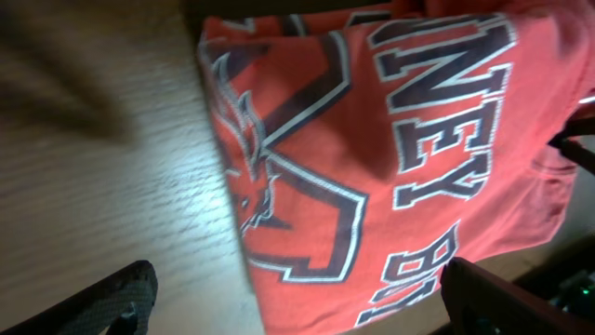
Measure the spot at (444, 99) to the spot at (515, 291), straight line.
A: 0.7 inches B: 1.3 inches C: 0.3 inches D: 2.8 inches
D
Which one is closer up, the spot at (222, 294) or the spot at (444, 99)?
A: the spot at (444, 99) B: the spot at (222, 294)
A
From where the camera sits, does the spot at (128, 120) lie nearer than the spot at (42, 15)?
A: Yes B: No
B
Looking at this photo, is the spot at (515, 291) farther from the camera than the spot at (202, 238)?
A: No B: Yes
A
